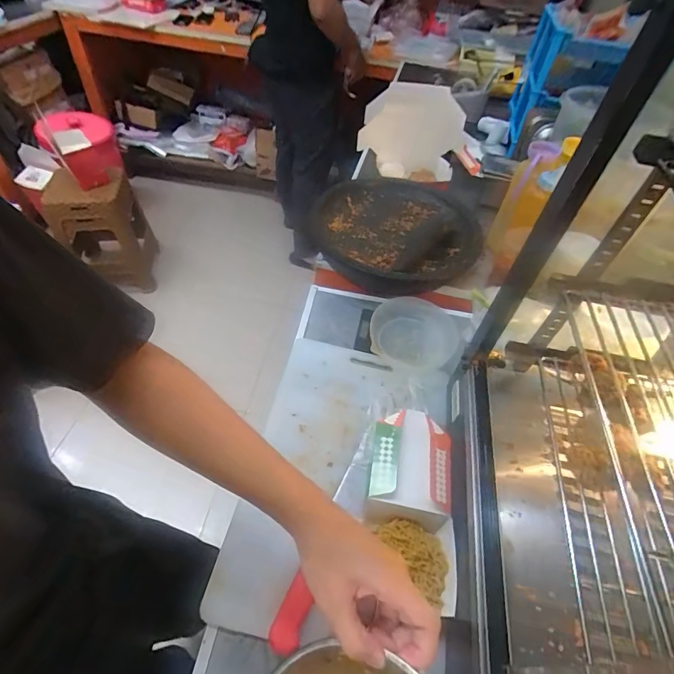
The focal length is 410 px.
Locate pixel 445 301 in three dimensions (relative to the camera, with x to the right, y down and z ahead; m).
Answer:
(0.233, -0.075, 0.876)

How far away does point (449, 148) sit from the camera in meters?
1.106

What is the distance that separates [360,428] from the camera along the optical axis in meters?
0.630

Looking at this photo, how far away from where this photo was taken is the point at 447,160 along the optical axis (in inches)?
43.74

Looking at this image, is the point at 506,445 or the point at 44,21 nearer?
the point at 506,445

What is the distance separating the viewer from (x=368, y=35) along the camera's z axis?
184.9 centimetres

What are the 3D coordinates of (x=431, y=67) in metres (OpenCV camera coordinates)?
(0.358, -1.026, 1.567)

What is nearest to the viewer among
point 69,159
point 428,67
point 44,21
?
point 69,159

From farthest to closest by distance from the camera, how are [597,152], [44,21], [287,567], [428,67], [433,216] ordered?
1. [44,21]
2. [428,67]
3. [433,216]
4. [287,567]
5. [597,152]

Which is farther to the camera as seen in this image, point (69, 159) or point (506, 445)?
point (69, 159)

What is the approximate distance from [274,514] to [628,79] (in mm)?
462

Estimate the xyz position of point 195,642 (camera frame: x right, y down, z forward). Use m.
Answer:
(-0.385, 0.831, 1.084)

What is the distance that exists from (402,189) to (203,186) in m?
1.758

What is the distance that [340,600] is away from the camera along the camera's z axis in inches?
12.06

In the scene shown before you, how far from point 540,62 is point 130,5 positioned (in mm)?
1710

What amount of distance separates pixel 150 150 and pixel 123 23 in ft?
1.919

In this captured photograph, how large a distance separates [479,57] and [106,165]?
5.010ft

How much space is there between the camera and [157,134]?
86.54 inches

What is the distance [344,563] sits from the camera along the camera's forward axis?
0.313 m

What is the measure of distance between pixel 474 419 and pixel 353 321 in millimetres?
315

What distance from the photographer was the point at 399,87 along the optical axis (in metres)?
1.086

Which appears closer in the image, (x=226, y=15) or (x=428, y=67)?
(x=428, y=67)

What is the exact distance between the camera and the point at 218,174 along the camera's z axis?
7.660ft
